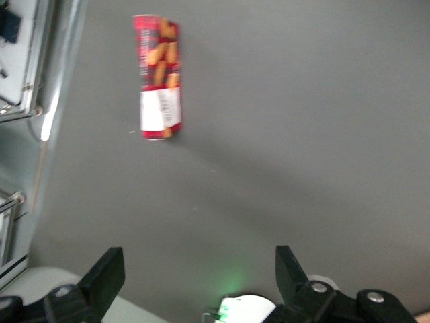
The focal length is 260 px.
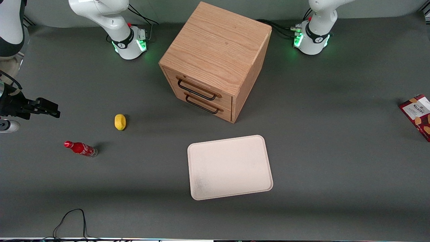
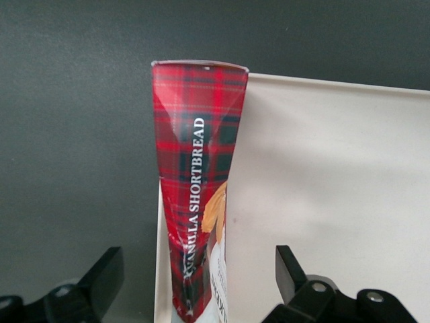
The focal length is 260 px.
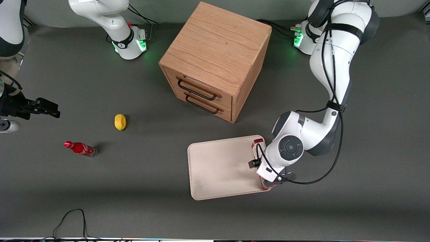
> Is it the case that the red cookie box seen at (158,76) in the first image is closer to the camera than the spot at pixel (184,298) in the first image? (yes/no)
Yes
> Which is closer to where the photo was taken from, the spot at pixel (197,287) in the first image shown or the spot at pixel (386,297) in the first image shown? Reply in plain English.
The spot at pixel (386,297) in the first image shown is nearer the lens.
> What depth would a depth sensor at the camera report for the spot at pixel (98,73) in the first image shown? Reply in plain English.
That's 57.5 centimeters.
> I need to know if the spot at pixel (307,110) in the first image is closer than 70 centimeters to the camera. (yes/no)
Yes
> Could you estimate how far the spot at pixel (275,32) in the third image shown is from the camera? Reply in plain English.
Around 21.3 centimeters.
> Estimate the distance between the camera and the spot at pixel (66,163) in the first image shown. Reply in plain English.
The spot at pixel (66,163) in the first image shown sits about 66.4 centimeters away.
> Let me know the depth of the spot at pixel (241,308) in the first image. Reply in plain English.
About 68.5 centimeters.
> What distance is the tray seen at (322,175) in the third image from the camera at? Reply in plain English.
23.6 centimeters or so.
